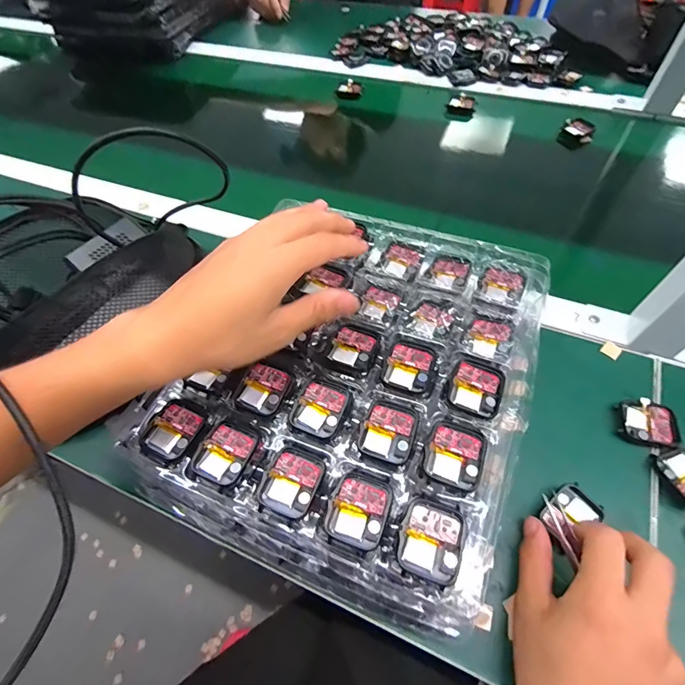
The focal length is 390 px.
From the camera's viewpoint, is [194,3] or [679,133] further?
[194,3]

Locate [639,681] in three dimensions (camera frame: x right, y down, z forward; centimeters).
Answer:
(16.2, 18.5, 21.3)

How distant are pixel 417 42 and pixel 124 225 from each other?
640mm

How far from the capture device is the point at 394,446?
27.0 cm

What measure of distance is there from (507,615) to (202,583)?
2.854 feet

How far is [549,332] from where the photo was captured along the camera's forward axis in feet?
1.316

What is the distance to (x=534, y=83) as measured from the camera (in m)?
0.640

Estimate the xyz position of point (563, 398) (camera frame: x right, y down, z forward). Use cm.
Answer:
(21.1, 5.4, 37.1)

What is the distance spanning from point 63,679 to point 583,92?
4.895ft

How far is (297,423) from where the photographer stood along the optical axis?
287mm

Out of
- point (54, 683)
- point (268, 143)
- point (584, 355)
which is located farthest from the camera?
point (268, 143)

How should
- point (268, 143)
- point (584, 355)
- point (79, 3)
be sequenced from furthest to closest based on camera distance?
point (268, 143)
point (79, 3)
point (584, 355)

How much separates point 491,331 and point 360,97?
0.548m

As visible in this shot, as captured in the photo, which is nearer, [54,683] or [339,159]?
[54,683]

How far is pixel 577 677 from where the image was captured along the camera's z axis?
0.718 feet

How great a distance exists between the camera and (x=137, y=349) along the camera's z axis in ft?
0.748

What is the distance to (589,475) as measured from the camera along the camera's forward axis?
1.090 ft

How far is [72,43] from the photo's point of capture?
0.824m

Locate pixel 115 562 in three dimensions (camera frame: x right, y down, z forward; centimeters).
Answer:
(-55.5, 53.6, 94.7)

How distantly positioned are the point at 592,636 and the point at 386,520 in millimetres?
130

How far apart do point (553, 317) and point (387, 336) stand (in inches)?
7.99

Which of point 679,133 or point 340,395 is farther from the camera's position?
point 679,133

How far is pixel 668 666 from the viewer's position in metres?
0.215
